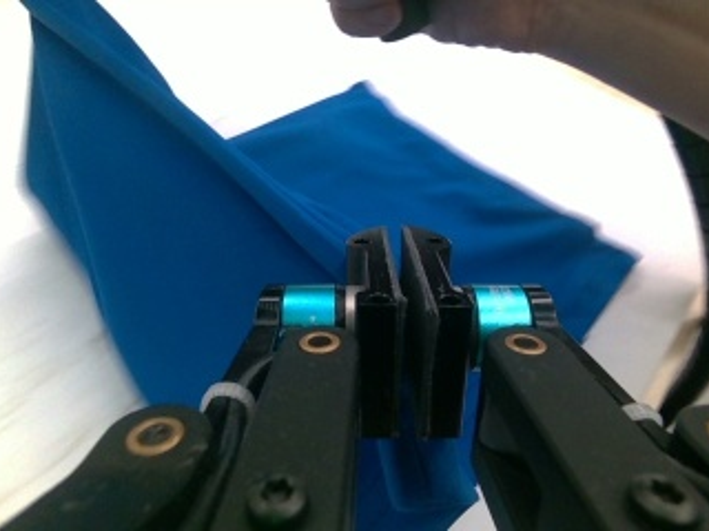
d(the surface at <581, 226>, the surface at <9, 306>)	286 mm
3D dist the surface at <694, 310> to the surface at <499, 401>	239 mm
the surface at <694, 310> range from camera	251 mm
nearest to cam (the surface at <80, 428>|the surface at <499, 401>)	The surface at <499, 401>
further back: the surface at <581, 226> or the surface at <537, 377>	The surface at <581, 226>
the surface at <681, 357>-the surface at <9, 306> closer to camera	The surface at <9, 306>
